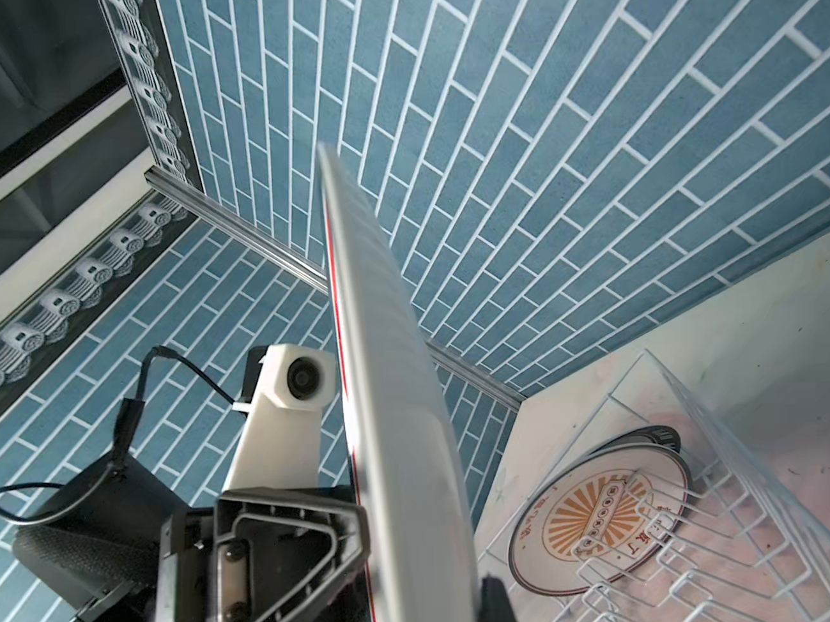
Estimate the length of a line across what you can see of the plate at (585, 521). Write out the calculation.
Actual size ≈ 17.9 cm
Edge pixels: (516, 579), (683, 461)
Size in the image = sqrt((683 - 516)^2 + (579 - 461)^2) = 204 px
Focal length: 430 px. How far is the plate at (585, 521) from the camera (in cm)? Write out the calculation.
Depth = focal length * actual size / size in the image = 430 * 17.9 / 204 = 37.7 cm
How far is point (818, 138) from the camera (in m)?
0.411
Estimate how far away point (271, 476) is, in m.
0.223
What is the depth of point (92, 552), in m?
0.220
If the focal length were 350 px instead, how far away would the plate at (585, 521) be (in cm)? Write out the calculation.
Depth = focal length * actual size / size in the image = 350 * 17.9 / 204 = 30.7 cm
